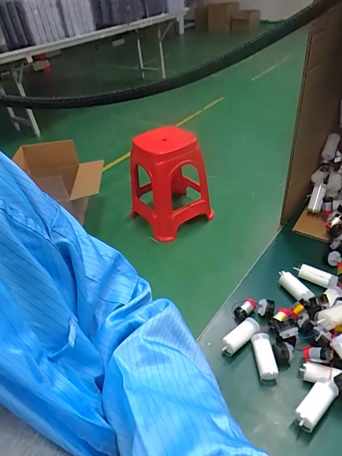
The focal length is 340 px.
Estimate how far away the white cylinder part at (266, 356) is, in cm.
38.1
